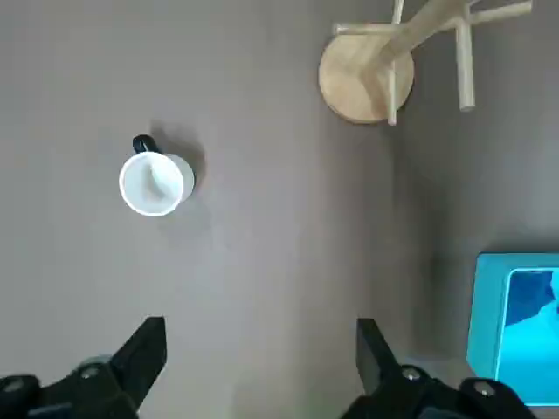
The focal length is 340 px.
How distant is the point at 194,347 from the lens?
63.9 cm

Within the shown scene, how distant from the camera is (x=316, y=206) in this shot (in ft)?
1.936

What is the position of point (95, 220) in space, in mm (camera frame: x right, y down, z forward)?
(-326, 11, 593)

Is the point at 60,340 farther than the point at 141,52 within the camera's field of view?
Yes

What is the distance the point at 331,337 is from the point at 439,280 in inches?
8.88

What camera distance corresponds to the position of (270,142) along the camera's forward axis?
56.9cm

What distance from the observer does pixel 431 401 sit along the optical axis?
0.089m

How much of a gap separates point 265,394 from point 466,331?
0.404 m

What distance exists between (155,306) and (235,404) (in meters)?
0.252

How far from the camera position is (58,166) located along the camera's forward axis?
0.573 meters

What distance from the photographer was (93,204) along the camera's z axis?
0.587 m

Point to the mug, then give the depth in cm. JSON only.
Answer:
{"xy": [155, 182], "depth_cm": 57.8}

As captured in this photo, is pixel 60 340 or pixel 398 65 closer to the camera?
pixel 398 65

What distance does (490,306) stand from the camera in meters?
0.566

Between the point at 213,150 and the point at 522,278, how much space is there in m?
0.580

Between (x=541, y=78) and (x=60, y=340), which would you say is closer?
(x=541, y=78)

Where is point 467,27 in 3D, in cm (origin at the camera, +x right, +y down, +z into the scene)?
(14.3, -14.4, 25.8)

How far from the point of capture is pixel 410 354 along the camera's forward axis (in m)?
0.646
